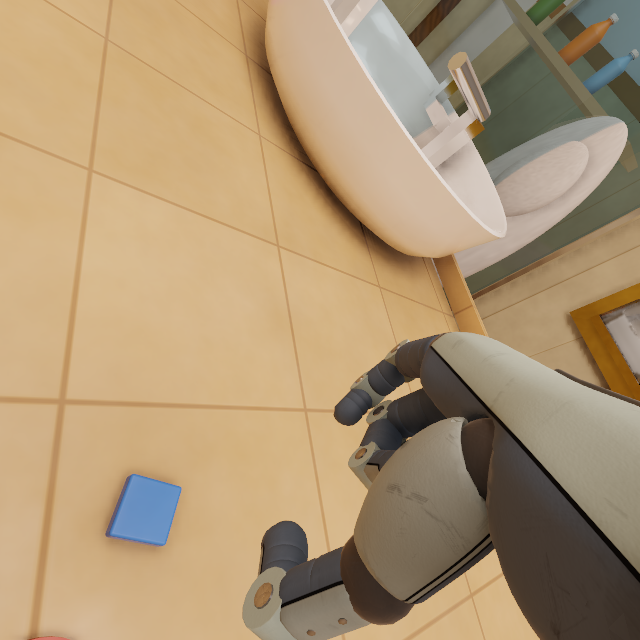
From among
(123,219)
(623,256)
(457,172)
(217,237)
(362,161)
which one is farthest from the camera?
(623,256)

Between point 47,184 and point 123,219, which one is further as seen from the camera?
point 123,219

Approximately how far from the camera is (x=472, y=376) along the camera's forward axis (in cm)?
8.9

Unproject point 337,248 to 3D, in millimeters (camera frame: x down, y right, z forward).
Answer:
(-104, 25, 548)

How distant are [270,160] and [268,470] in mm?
412

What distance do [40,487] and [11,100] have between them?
29.3cm

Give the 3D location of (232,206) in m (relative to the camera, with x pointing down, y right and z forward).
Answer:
(-0.128, -0.099, 0.425)

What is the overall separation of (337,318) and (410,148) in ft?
0.750

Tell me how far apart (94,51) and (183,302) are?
289 mm

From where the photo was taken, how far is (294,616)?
0.282ft

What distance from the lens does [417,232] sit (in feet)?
1.825

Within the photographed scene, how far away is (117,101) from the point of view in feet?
1.226

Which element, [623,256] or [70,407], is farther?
[623,256]

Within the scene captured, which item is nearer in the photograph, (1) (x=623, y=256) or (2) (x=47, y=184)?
(2) (x=47, y=184)

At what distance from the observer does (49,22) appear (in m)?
0.358

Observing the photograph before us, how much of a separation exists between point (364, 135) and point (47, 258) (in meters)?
0.388

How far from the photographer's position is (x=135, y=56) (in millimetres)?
424

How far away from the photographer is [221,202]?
41.4 centimetres

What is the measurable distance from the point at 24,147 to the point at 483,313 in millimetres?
1880

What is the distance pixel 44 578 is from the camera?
0.190 metres

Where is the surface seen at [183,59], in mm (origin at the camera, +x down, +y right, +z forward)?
(-339, -178, 490)

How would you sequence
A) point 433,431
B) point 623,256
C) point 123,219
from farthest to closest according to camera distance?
point 623,256
point 123,219
point 433,431

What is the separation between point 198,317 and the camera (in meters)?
0.325
